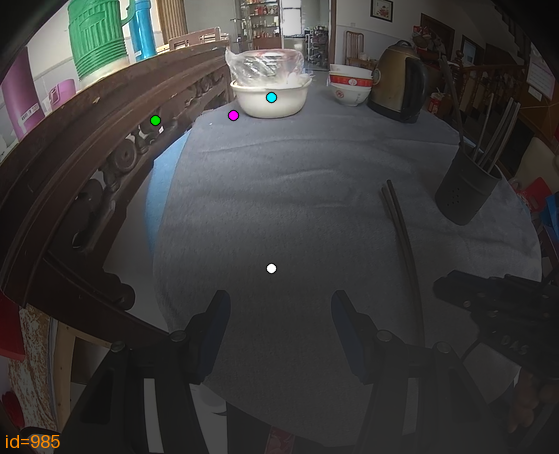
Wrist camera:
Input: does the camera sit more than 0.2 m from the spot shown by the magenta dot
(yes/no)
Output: yes
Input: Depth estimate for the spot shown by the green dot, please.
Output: 0.328 m
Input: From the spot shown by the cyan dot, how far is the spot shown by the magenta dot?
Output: 0.119 m
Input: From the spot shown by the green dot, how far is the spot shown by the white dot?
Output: 0.375 m
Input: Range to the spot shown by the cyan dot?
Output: 0.366 m
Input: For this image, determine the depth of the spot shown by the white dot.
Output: 0.213 m
